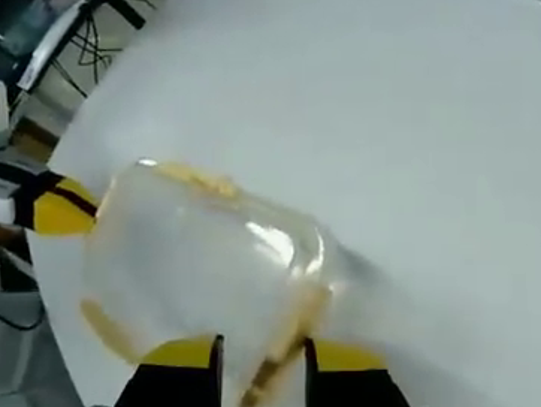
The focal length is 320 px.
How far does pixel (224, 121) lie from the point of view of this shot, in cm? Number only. 30.1
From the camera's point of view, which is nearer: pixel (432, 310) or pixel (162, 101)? pixel (432, 310)
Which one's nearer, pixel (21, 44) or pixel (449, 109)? pixel (449, 109)
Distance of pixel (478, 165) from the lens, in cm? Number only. 17.1
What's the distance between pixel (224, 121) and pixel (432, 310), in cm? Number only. 24.4
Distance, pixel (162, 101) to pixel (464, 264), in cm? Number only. 38.2
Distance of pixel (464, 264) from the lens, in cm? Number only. 15.6
